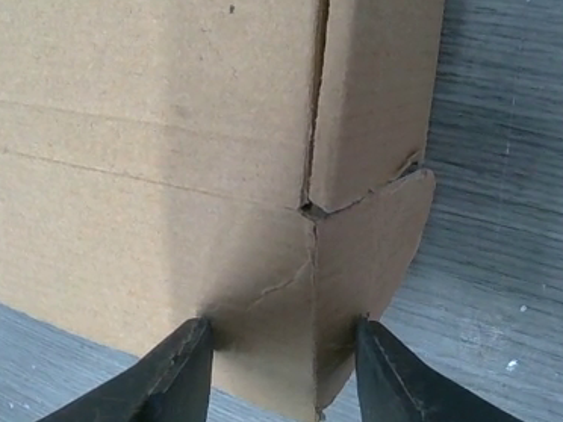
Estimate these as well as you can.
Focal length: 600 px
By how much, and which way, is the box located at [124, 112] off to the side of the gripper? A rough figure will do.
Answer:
0.03 metres to the left.
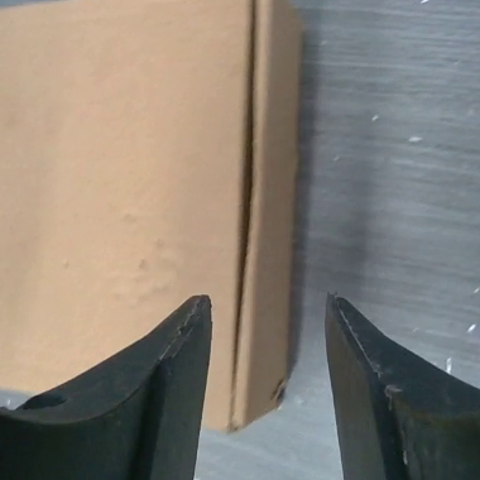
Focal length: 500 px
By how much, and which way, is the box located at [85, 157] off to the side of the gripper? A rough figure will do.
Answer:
0.08 metres to the left.
